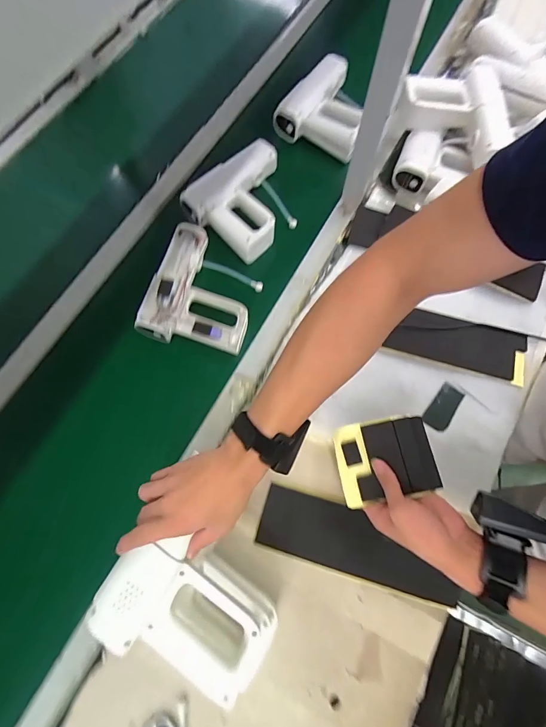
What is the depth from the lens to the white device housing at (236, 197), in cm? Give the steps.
Opposite edges: (188, 211), (276, 149)
Actual span across the line of sight ≈ 21.1 cm
Span in the image = √((276 - 188)² + (211 - 149)²) = 108 px
Focal length ≈ 360 px
Distance from the camera = focal length × actual span / span in the image = 360 × 21.1 / 108 = 70.3 cm
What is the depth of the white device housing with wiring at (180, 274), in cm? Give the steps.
Opposite edges: (203, 228), (156, 339)
Actual span across the line of sight ≈ 21.9 cm
Span in the image = √((203 - 156)² + (339 - 228)²) = 121 px
Distance from the camera = focal length × actual span / span in the image = 360 × 21.9 / 121 = 65.2 cm
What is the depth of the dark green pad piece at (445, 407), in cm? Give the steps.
Opposite edges: (456, 388), (430, 427)
Actual span across the line of sight ≈ 8.1 cm
Span in the image = √((456 - 430)² + (427 - 388)²) = 47 px
Distance from the camera = focal length × actual span / span in the image = 360 × 8.1 / 47 = 62.0 cm
